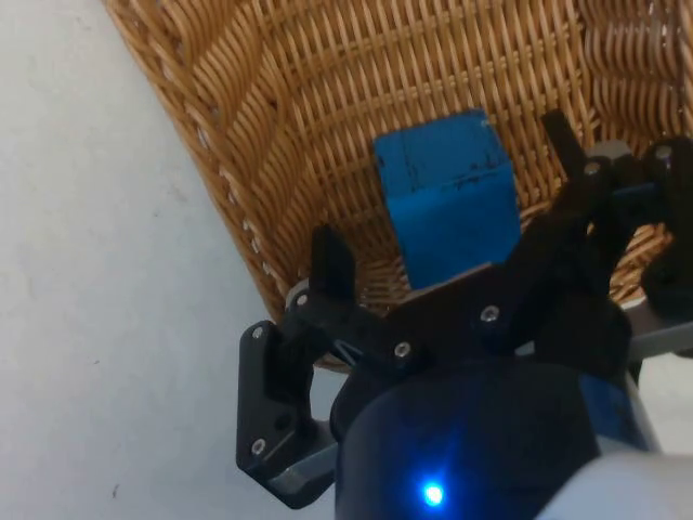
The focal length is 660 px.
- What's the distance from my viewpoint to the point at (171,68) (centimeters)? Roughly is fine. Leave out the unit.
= 22
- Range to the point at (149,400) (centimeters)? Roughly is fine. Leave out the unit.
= 40
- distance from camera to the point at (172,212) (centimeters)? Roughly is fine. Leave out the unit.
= 33
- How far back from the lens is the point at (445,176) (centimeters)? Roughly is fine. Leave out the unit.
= 25
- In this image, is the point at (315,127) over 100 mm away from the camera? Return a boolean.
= true
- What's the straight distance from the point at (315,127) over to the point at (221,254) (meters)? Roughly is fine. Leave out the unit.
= 0.09
